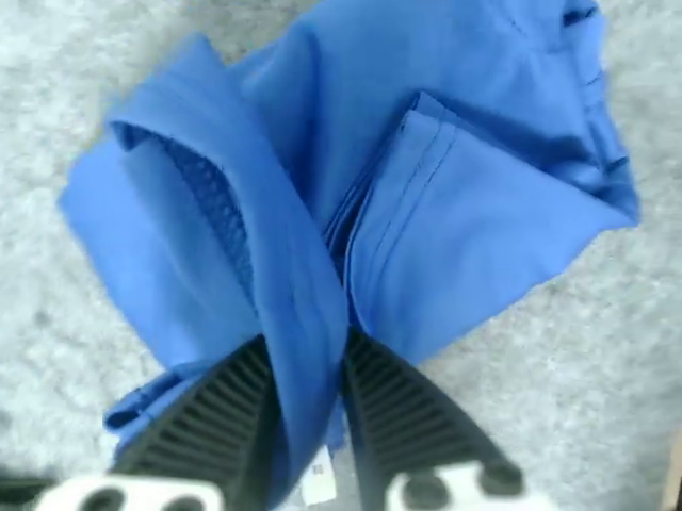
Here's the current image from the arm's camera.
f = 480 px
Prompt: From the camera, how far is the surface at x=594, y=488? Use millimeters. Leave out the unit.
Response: 239

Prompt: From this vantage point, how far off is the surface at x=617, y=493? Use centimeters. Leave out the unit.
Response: 24.1

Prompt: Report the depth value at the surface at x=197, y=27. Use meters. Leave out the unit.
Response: 0.172

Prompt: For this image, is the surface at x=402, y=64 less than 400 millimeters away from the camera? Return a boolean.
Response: True

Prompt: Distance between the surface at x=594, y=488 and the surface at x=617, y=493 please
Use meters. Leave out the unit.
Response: 0.013

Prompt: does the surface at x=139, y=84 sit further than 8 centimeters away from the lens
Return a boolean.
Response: True

